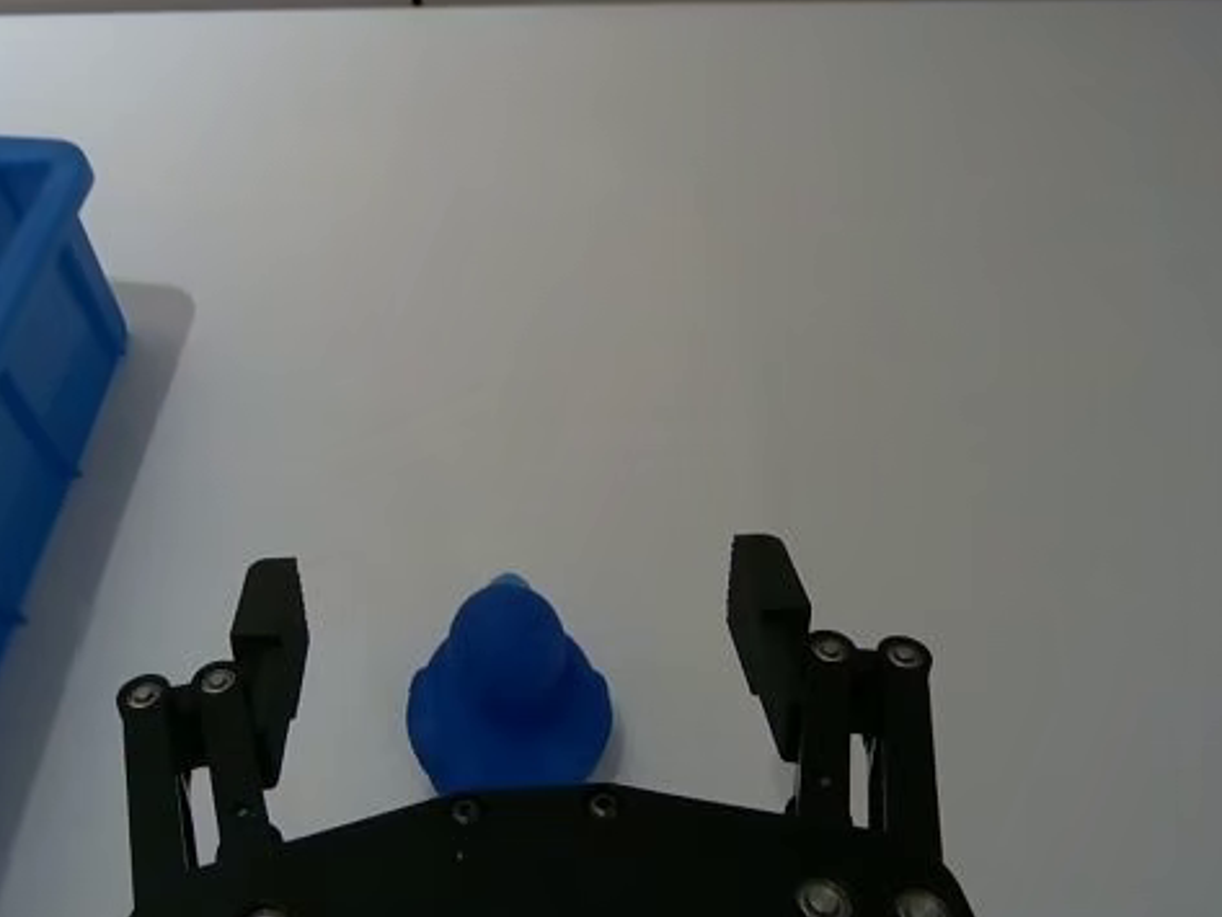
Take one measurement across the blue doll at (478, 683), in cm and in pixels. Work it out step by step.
Real span ≈ 4.5 cm
Edge pixels: (408, 690), (601, 673)
Span in the image = √((601 − 408)² + (690 − 673)²) = 194 px
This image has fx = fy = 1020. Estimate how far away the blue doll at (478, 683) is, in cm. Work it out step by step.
Distance = focal length × real span / span in the image = 1020 × 4.5 / 194 = 23.7 cm
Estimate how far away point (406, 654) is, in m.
0.265
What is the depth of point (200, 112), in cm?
42.1
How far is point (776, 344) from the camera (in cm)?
32.6
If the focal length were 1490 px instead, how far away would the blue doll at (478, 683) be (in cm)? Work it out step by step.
Distance = focal length × real span / span in the image = 1490 × 4.5 / 194 = 34.6 cm
